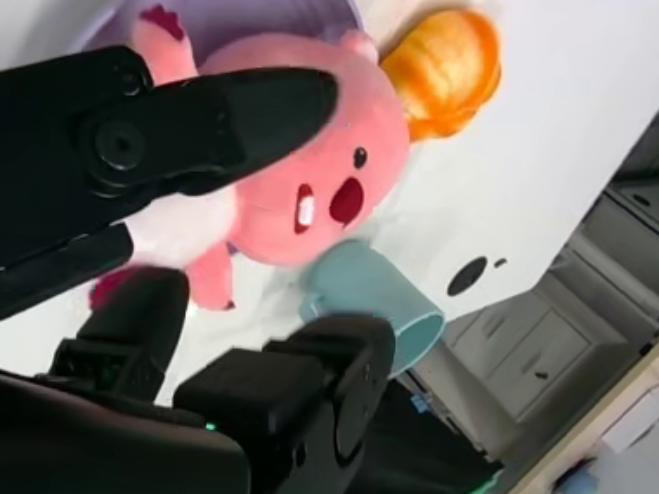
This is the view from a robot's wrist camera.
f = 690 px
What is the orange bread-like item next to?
The pink plush toy's head
Given pixel [233, 335] and the doll seen at [306, 169], return the one closer to the camera.
The doll seen at [306, 169].
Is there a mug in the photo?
Yes, there is a mug in the photo.
Could you tell me how far apart the doll seen at [306, 169] and the point seen at [247, 4] really are?
Approximately 3.9 in.
Looking at this photo, what's the depth of the point seen at [247, 4]?
Approximately 13.4 in.
Which is nearer in depth, pixel [387, 125] or pixel [234, 493]?
Pixel [234, 493].
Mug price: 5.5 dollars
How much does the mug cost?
5.5 dollars
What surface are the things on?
They are on a white tabletop.
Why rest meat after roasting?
Resting lets the juices settle back through the meat so it stays moist when cut.
